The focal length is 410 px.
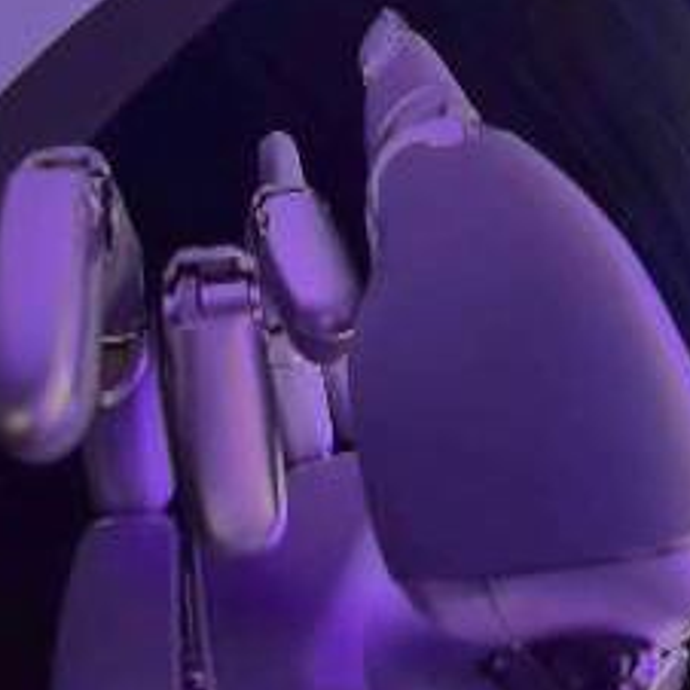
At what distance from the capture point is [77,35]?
0.186 meters

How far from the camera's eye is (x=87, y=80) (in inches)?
8.72

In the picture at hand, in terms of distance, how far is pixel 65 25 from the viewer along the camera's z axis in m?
0.169

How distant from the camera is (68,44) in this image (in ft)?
0.605

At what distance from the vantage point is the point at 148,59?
269 millimetres

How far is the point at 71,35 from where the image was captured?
182mm
